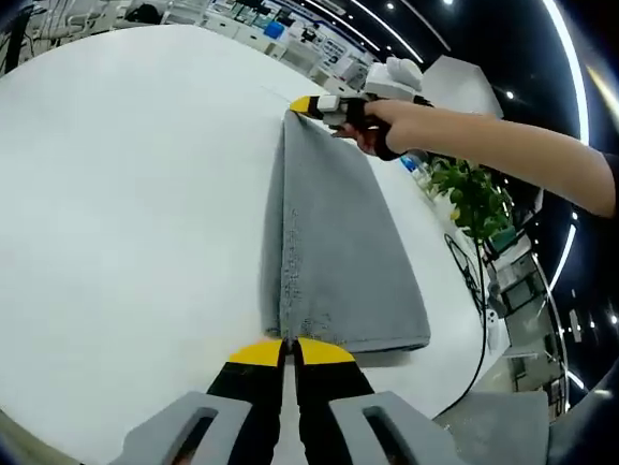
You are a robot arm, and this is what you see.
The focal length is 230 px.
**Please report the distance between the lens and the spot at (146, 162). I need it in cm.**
13.2 cm

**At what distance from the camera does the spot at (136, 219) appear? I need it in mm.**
107 mm

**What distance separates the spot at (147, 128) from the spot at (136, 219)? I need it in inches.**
4.1 in

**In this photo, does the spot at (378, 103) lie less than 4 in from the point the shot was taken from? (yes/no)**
no

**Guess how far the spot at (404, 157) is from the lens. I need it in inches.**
37.1 in

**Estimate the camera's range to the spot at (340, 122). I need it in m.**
0.285 m

